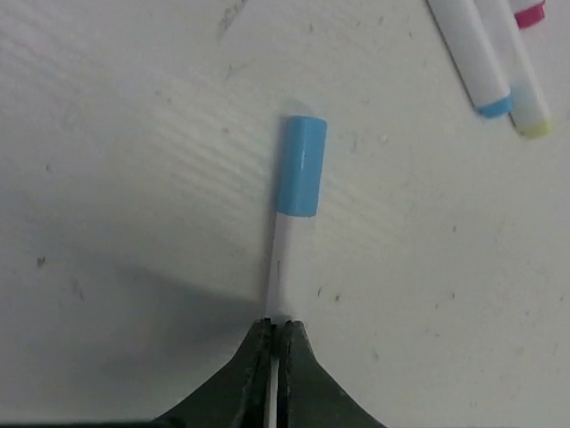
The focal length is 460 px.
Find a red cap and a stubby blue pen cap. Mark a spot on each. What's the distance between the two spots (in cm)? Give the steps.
Red cap: pixel (528, 18), depth ≈ 16.3 cm
Stubby blue pen cap: pixel (297, 195), depth ≈ 14.5 cm
Gap across the image ≈ 10.6 cm
Depth gap = 16.3 - 14.5 = 1.8 cm
Total distance = sqrt(gap across the image^2 + depth gap^2) = sqrt(10.6^2 + 1.8^2) = 10.8 cm
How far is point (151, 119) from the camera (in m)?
0.13
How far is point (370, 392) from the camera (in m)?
0.18
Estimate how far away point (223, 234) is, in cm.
14.6
